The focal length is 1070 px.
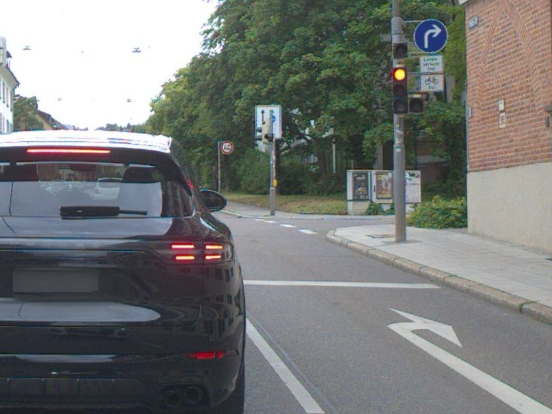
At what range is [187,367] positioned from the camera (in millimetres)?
5231

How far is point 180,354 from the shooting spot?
5.28 m

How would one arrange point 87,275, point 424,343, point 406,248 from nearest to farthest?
point 87,275 < point 424,343 < point 406,248

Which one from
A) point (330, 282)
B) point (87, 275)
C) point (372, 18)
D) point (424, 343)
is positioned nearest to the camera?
point (87, 275)

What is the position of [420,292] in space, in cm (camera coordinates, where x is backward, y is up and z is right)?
(-1340, -99, 174)

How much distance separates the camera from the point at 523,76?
58.8 feet

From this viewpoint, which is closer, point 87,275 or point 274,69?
point 87,275

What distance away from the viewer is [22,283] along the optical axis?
15.9 ft

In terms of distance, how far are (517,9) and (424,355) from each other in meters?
10.4

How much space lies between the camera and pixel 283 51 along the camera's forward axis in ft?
143

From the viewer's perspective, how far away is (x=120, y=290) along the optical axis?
5.23 metres

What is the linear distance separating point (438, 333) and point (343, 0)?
34.5m

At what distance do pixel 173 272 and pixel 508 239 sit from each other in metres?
14.1

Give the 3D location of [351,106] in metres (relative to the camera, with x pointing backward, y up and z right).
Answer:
(-40.55, 3.59, 2.82)

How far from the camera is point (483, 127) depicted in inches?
781

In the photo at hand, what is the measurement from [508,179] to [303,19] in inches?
1121

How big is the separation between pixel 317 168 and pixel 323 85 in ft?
42.0

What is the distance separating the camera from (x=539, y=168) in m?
17.2

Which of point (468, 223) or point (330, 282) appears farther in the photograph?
point (468, 223)

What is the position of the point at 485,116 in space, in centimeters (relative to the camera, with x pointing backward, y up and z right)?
(-1967, 155, 372)

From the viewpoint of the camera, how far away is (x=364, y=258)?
18.0 m

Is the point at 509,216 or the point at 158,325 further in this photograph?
the point at 509,216

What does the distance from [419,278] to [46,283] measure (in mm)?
10353
